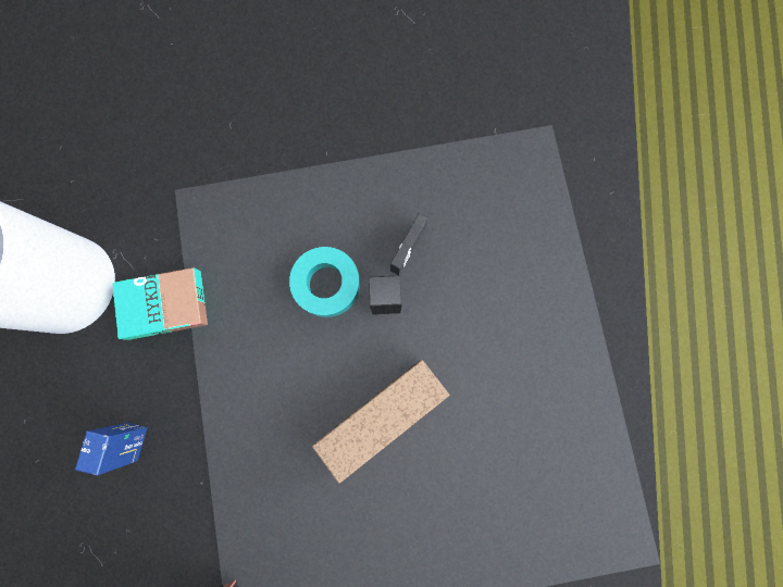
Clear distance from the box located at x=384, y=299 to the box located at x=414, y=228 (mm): 11 mm
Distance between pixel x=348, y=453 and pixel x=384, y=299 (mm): 126 mm
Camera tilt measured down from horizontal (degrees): 81°
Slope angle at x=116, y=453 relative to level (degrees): 90°
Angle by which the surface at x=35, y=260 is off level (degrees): 90°
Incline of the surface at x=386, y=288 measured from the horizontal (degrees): 0°
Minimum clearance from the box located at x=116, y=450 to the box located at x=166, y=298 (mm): 74 mm
